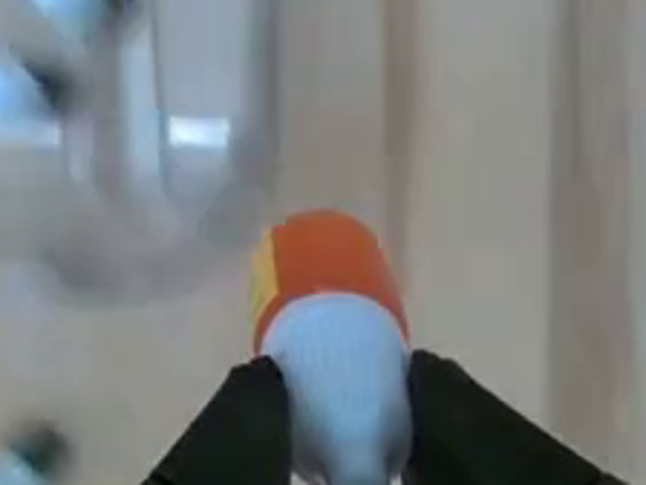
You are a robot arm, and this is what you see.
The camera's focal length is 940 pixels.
Query: Verify: the point at (x=90, y=177) has smaller depth from the camera than the point at (x=373, y=359). True or false?
Result: False.
Query: Can you tell how far the point at (x=462, y=197) is from the camera?
Result: ~272 mm.
Query: Give me the range from the camera to the point at (x=85, y=7).
Result: ~244 mm.
